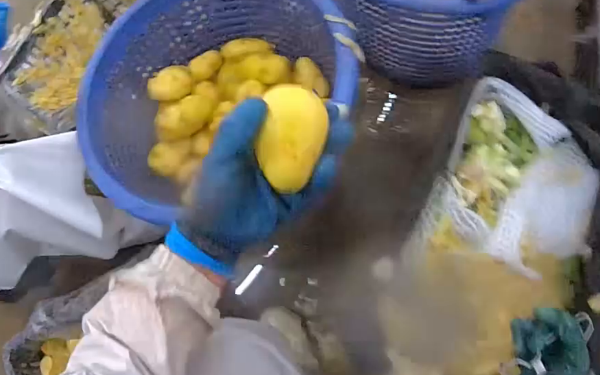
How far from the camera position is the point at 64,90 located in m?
0.821

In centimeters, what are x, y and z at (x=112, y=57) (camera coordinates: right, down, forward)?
(-33.0, -22.7, 67.0)

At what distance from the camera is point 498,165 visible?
23.53 inches

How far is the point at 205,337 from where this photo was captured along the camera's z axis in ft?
1.172

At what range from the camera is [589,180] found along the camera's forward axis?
545 mm

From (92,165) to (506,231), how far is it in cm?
65.0

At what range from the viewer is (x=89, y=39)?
34.12 inches

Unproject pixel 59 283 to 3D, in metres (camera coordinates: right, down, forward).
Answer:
(-0.666, 0.287, 1.029)

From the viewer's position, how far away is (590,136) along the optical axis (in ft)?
1.778

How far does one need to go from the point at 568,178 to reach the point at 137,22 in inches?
30.57

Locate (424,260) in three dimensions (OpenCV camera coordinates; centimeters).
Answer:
(19.6, 11.6, 63.7)

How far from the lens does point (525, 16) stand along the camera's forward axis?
30.71 inches

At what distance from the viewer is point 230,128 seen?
33.6 centimetres

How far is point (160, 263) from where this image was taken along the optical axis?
0.342 meters

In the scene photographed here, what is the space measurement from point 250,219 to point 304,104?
0.107 metres

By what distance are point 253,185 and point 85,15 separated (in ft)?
2.571
